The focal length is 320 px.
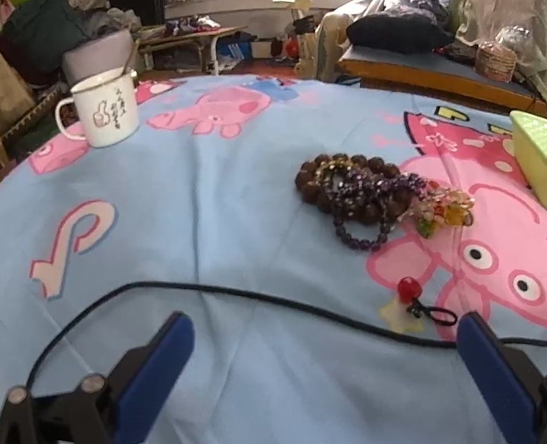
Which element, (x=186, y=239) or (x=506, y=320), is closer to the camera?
(x=506, y=320)

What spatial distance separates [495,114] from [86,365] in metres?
0.625

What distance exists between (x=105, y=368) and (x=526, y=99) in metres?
0.684

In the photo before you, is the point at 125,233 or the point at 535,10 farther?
the point at 535,10

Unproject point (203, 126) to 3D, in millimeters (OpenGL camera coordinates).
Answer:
(-88, 116, -375)

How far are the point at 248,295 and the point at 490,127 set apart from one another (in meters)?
0.434

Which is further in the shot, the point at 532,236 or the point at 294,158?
the point at 294,158

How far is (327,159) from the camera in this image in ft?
0.917

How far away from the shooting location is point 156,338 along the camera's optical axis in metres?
0.092

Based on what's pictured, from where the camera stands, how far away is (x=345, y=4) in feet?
4.579

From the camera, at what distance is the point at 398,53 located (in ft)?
1.828

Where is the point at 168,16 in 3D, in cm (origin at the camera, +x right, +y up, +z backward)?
(-77.2, 137.9, -175.0)

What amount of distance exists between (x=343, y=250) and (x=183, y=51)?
1.837 meters

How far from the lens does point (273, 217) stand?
0.245m

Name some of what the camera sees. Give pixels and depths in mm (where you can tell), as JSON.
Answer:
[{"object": "cartoon-pig cloth", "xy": [226, 225], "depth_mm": 241}, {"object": "separate red bead charm", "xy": [409, 289], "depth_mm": 172}, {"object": "black cable", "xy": [267, 300]}]

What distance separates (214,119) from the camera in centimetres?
39.0

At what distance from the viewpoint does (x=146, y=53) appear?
1635 mm

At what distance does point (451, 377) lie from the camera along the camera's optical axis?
137mm
